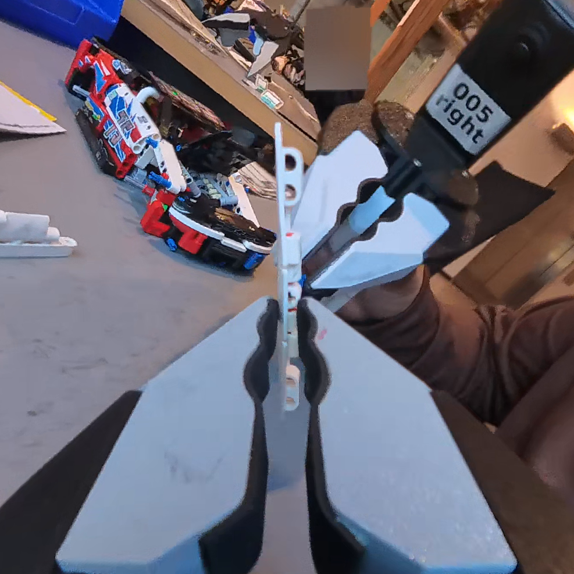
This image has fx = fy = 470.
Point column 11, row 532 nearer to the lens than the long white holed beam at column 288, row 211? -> Yes
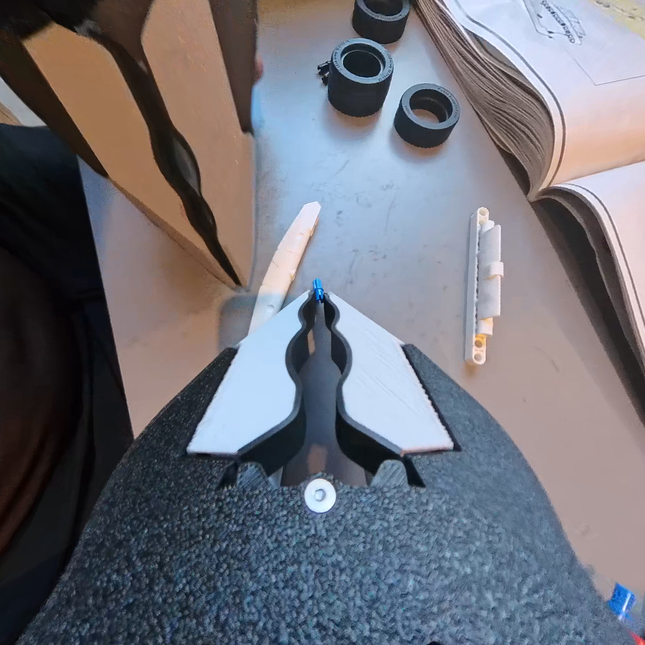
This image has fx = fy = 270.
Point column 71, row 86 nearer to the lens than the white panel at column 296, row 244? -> Yes
